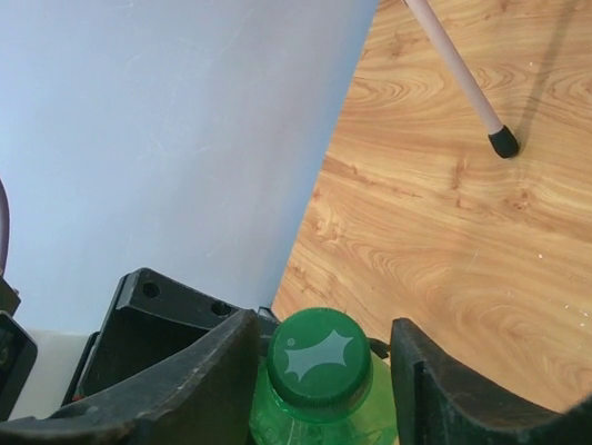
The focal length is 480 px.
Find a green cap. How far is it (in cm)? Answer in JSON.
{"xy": [318, 349], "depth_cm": 13.1}
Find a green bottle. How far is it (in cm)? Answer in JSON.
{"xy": [321, 423], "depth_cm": 14.0}
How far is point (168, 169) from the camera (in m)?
0.693
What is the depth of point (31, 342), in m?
0.193
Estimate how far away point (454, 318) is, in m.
0.439
